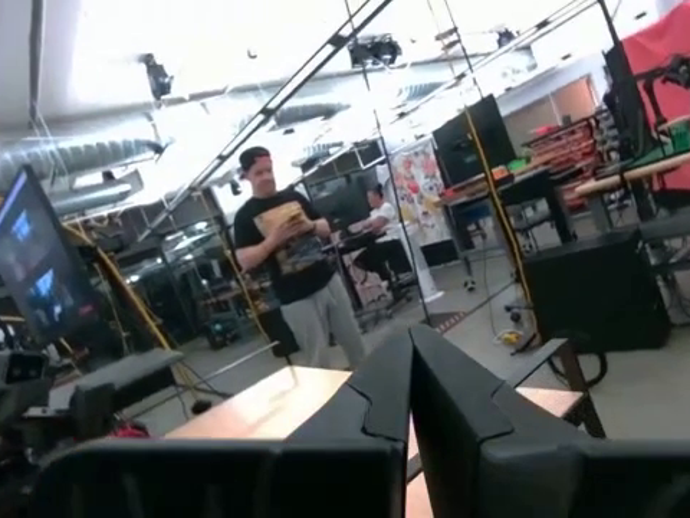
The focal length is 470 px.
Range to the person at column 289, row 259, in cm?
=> Roughly 224.6 cm from the viewpoint.
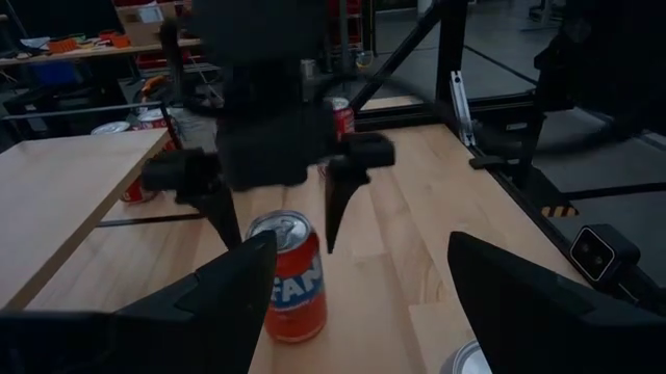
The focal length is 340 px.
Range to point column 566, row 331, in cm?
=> Roughly 6.0 cm from the viewpoint.
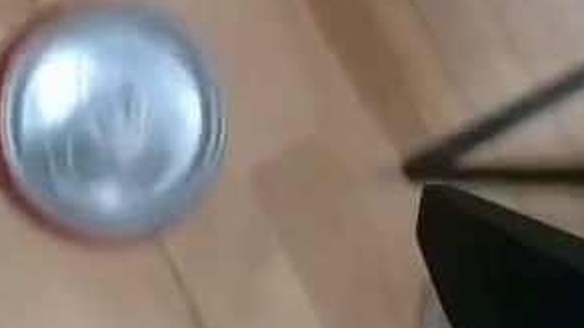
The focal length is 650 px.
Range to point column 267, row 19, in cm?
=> Roughly 29.5 cm from the viewpoint.
